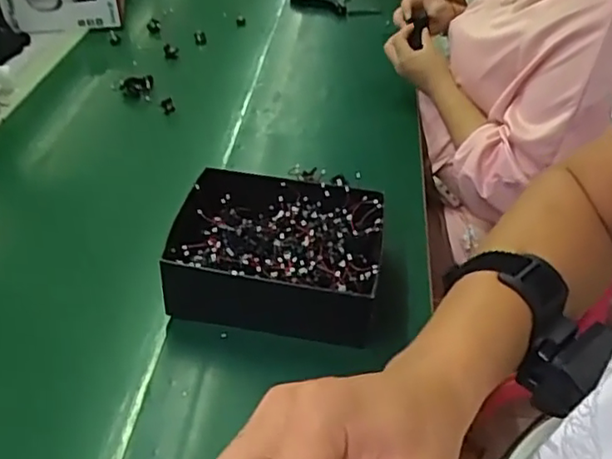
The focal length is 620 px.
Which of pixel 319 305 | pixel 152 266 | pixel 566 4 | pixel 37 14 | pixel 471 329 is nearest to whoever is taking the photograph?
pixel 471 329

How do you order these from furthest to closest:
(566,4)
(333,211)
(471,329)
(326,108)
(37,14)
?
(37,14) → (326,108) → (566,4) → (333,211) → (471,329)

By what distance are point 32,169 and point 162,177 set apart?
0.232m

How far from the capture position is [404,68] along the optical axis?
41.96 inches

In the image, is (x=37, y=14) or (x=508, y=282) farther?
(x=37, y=14)

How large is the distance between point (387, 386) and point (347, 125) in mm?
850

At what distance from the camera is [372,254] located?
775mm

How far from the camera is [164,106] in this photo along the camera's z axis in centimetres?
112.5

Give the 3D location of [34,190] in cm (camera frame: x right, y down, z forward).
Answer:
(-47.1, -6.7, 107.4)

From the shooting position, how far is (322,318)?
2.156 feet

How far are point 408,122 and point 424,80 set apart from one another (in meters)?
0.079

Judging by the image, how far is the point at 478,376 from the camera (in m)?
0.301

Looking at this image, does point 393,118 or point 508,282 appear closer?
point 508,282

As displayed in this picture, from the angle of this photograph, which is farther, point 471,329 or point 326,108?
point 326,108

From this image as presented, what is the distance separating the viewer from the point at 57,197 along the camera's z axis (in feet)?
3.598

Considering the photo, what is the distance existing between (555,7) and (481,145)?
229 millimetres

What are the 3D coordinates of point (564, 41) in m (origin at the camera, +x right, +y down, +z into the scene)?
(0.358, -0.260, 0.857)

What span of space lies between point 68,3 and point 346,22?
2.213 feet

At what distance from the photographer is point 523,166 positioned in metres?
0.875

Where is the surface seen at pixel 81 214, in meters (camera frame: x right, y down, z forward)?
(-0.406, -0.026, 1.121)

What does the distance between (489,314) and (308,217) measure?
439mm

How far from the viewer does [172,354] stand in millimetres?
683

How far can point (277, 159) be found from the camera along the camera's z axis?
41.05 inches
